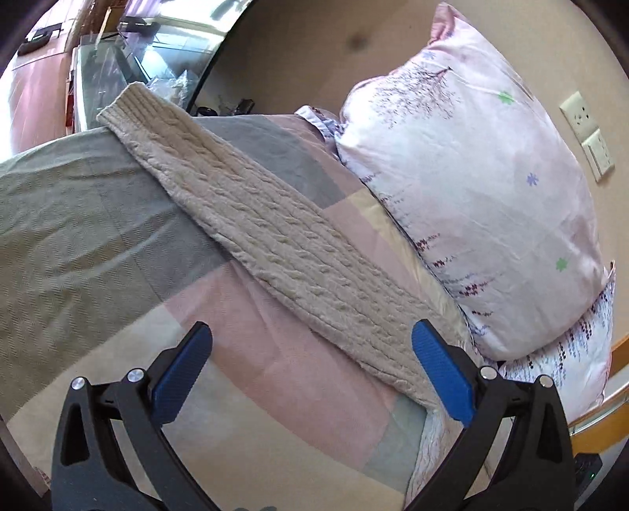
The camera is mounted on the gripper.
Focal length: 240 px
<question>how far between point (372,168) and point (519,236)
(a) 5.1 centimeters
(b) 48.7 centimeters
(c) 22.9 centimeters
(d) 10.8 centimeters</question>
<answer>c</answer>
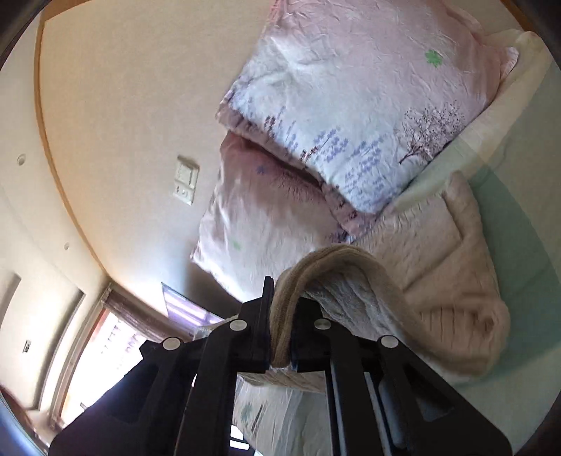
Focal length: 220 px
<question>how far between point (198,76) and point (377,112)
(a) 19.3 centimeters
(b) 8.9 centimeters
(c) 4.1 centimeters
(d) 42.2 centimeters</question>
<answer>d</answer>
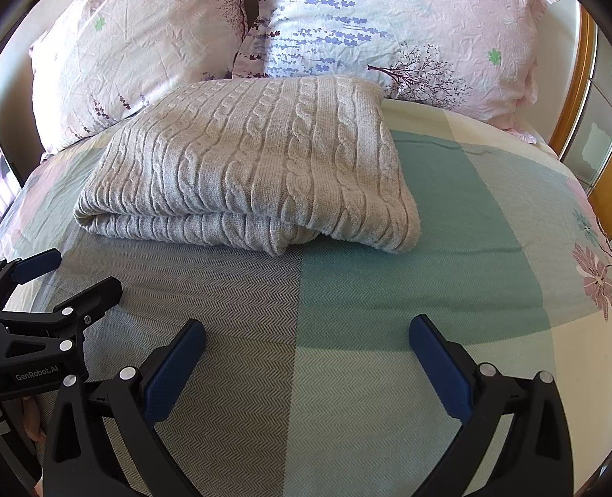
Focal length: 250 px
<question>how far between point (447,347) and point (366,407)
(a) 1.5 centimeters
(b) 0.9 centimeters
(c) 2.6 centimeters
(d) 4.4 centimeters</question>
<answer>d</answer>
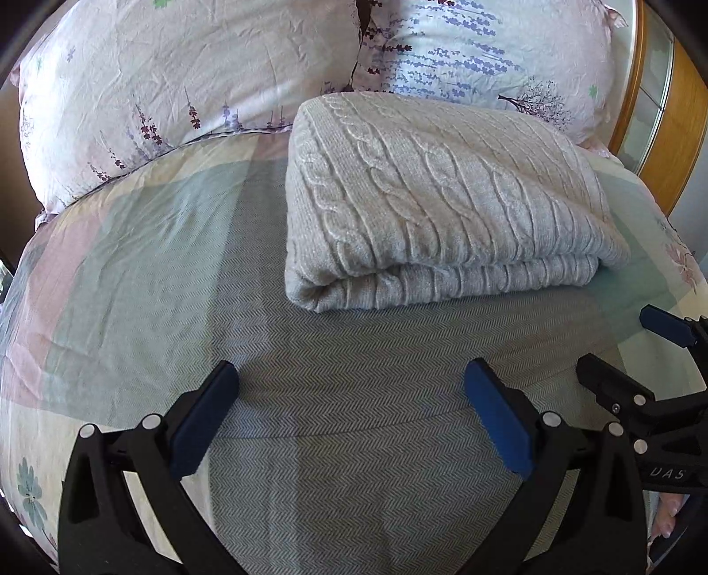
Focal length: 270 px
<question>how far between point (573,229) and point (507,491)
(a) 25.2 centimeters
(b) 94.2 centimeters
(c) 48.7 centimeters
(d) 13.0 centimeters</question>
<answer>d</answer>
